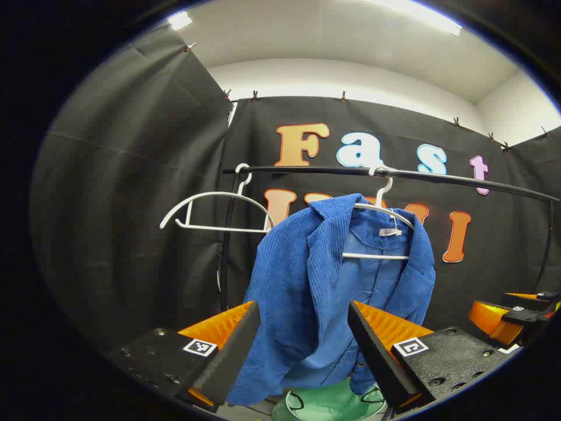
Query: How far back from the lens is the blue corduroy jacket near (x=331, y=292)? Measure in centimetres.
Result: ~22.9 centimetres
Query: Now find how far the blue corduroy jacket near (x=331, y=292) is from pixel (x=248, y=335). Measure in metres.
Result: ~0.160 metres
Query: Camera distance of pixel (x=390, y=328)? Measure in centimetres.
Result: ~8.0 centimetres
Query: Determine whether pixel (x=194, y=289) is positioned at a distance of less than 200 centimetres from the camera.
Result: yes
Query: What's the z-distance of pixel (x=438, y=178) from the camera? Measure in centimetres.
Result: ~24.6 centimetres
